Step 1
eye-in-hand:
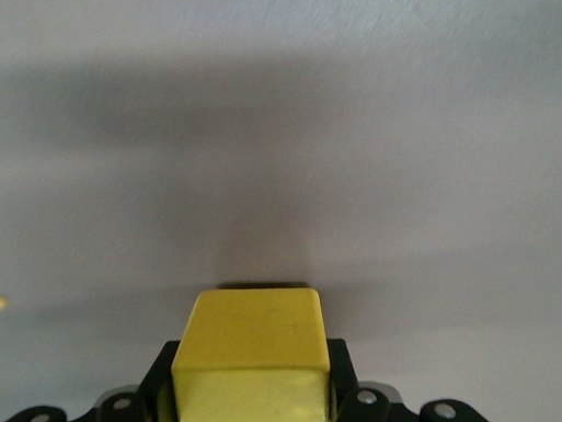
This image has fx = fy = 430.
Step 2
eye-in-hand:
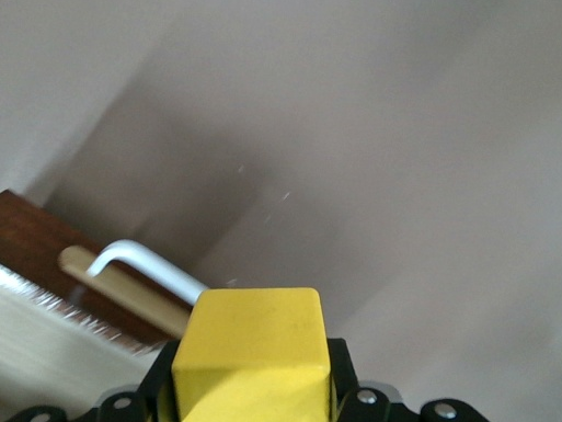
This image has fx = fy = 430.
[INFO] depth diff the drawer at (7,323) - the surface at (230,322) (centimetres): 19
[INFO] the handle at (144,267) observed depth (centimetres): 30
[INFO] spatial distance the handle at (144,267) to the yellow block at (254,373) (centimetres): 18
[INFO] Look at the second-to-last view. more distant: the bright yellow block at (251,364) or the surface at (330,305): surface at (330,305)
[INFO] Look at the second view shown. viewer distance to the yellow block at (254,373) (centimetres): 14
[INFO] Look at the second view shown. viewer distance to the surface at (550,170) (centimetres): 45
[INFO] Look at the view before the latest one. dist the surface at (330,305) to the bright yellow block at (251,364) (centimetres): 6
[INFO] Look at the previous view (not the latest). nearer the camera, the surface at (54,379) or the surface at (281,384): surface at (281,384)
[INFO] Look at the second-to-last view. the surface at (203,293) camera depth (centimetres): 17
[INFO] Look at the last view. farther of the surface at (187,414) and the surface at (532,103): surface at (532,103)
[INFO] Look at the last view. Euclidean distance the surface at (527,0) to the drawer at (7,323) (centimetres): 52
